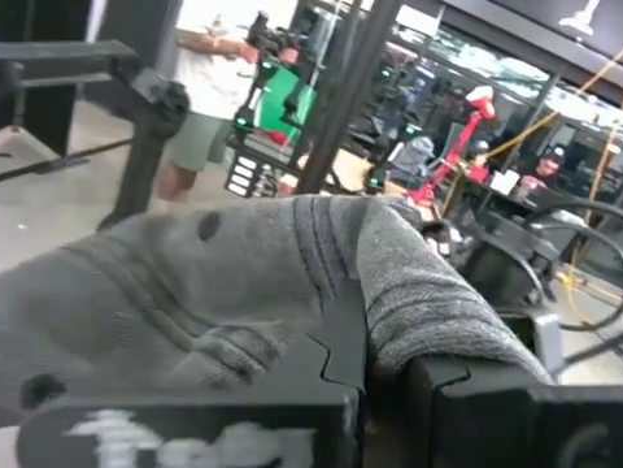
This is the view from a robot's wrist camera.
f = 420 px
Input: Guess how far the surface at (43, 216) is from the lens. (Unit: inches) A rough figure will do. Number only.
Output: 90
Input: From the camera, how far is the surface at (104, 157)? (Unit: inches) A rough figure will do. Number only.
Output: 124
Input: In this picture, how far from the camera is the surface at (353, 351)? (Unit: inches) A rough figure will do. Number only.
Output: 3
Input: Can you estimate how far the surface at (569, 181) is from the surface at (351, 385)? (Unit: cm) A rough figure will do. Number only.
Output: 500
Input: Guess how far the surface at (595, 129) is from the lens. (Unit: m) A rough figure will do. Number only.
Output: 4.01
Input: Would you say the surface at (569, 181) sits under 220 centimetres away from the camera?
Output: no
